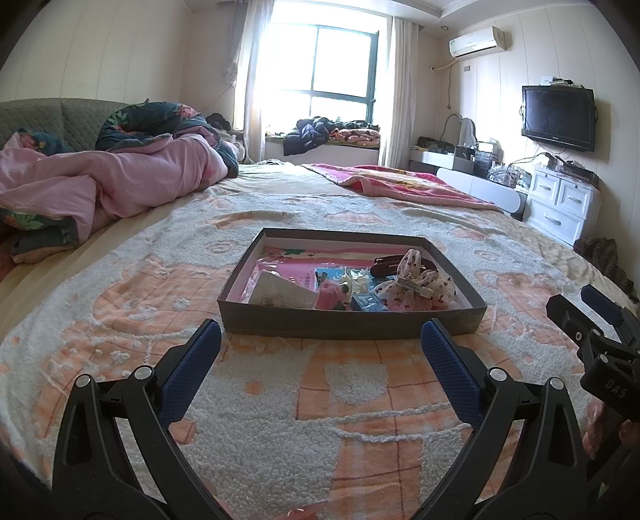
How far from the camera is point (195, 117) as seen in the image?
110.5 centimetres

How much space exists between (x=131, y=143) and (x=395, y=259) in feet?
2.716

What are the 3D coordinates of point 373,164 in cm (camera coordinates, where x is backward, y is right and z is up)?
(-285.1, 67.0, 112.0)

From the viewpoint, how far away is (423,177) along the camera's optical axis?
1.611 metres

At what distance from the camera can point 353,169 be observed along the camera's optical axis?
5.023 ft

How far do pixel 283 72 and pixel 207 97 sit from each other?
1.150 metres

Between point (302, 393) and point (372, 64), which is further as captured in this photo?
point (372, 64)

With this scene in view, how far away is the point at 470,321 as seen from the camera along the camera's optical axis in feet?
0.784

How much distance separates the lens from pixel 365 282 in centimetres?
29.8

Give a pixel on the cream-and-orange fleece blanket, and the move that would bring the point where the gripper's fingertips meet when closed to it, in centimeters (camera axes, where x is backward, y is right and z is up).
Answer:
(320, 419), offset (-2.5, 0.1, -8.9)

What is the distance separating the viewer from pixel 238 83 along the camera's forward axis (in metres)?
2.115

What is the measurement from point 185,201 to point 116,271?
43.9 centimetres

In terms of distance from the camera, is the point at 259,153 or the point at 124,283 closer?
the point at 124,283

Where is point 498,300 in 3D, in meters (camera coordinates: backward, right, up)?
(-0.315, 0.286, -0.072)

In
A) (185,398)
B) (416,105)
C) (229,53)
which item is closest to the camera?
(185,398)

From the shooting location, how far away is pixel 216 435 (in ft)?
0.426

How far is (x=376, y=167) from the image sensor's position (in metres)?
1.754

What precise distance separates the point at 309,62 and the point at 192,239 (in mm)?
3485
